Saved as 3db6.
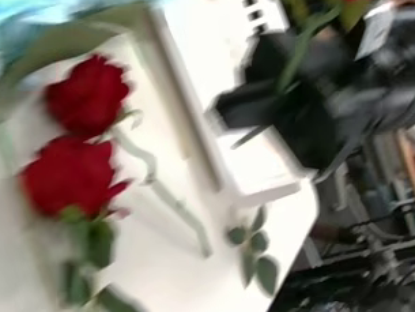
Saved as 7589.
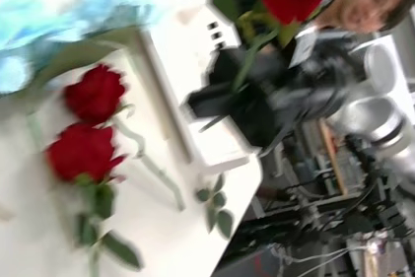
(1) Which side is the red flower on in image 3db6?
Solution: Left
